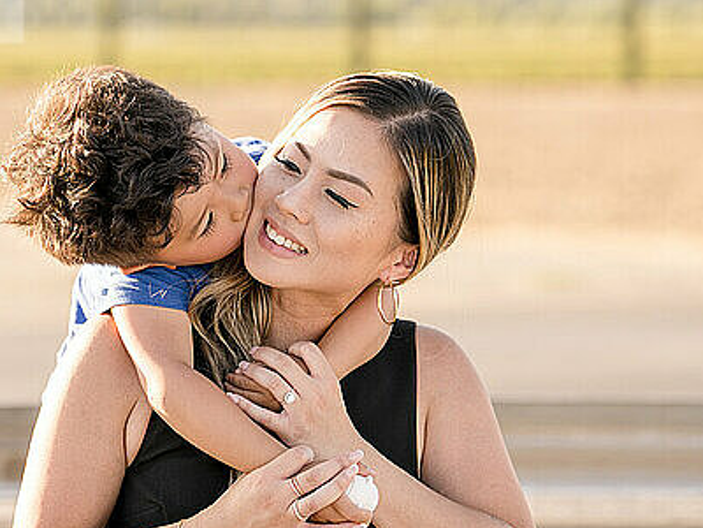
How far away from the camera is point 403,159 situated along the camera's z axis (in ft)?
6.11

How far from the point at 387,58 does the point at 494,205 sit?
15.1 metres

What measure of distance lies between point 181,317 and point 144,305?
0.16 ft

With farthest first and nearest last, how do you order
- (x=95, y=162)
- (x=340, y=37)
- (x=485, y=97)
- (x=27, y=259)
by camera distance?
(x=340, y=37), (x=485, y=97), (x=27, y=259), (x=95, y=162)

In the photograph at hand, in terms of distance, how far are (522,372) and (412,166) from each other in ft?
21.6

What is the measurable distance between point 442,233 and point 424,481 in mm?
310

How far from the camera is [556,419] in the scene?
3.70 m

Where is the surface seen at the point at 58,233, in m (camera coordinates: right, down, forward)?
(-0.34, -0.04, 1.80)

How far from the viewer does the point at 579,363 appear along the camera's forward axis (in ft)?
28.3

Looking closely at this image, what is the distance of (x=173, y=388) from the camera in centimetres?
178

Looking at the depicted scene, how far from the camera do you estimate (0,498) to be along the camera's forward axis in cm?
345

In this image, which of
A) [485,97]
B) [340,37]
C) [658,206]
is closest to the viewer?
[658,206]

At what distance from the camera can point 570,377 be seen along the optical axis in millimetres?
8170

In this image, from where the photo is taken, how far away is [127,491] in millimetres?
1861

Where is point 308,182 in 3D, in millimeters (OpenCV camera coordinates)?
(-51, -96, 1846)

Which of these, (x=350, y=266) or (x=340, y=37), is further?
(x=340, y=37)

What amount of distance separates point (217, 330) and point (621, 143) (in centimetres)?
1851

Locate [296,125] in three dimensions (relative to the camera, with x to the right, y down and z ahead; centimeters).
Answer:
(-7, -17, 191)

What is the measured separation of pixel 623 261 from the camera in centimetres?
1366

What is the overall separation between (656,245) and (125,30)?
72.4 feet

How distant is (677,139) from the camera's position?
20.5 m

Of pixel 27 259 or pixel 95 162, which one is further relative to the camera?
pixel 27 259

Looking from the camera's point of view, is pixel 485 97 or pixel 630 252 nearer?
pixel 630 252
